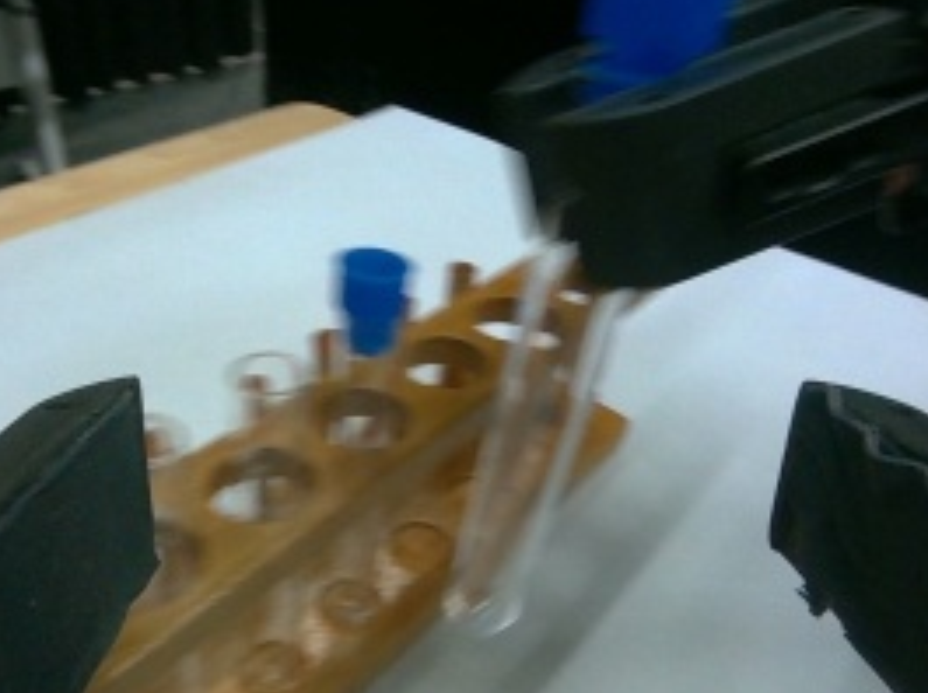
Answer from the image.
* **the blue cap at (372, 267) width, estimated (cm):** 1.3
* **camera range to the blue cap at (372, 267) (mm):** 161
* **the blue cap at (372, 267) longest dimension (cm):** 2.3
